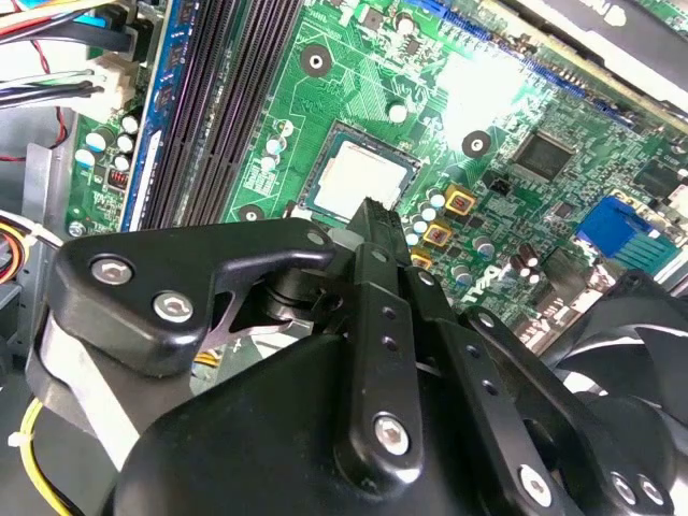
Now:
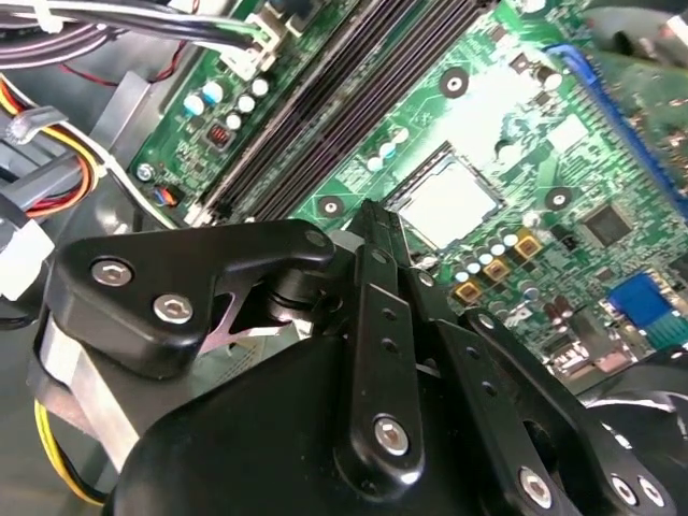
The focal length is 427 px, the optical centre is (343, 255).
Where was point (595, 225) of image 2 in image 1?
[527, 160]
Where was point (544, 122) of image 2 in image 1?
[426, 70]
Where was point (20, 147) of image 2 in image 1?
out of view
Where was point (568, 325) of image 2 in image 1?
[540, 272]
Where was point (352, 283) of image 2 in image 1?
on the gripper
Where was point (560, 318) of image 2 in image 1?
[527, 268]
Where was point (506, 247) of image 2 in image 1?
[437, 209]
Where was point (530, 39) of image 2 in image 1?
out of view
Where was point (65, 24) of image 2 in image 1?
out of view
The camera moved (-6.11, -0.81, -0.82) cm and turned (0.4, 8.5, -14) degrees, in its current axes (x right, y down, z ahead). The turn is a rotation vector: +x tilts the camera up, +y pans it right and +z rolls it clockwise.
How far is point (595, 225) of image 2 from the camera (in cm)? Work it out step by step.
Same point in image 1: (527, 160)
Lens distortion: small
With the camera's turn undone = (527, 160) rotated by (-0.4, -8.5, 14) degrees = (472, 205)
Shift in x = 472 − 595 = -123 px
Pixels from centre = 472 − 343 = 129 px
Depth = (focal length × move right − pixels from centre × move ahead) / shift = (427 × (-6.11) − 129 × (-0.82)) / (-123) = (-2608.97 − (-105.78)) / (-123) = -2503.19 / (-123) = 20.4 cm
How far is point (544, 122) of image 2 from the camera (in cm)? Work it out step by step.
Same point in image 1: (426, 70)
Lens distortion: small
With the camera's turn undone = (426, 70) rotated by (-0.4, -8.5, 14) degrees = (403, 95)
Shift in x = 403 − 544 = -141 px
Pixels from centre = 403 − 343 = 60 px
Depth = (focal length × move right − pixels from centre × move ahead) / shift = (427 × (-6.11) − 60 × (-0.82)) / (-141) = (-2608.97 − (-49.2)) / (-141) = -2559.77 / (-141) = 18.2 cm
